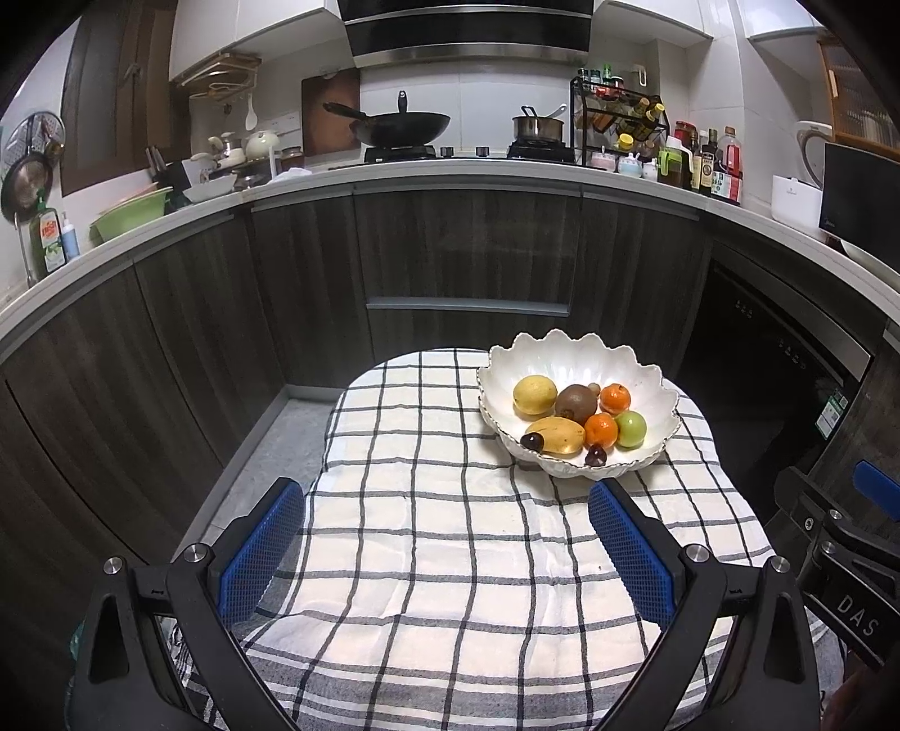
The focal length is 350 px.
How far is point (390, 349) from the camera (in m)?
1.084
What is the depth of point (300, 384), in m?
1.231
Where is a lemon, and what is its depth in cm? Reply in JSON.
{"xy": [533, 394], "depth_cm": 44.8}
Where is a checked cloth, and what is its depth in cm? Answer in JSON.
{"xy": [450, 540], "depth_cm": 33.5}
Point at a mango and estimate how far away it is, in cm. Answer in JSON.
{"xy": [556, 434], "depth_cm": 40.4}
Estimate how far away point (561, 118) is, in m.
1.007
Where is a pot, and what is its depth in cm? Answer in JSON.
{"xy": [538, 127], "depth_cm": 82.1}
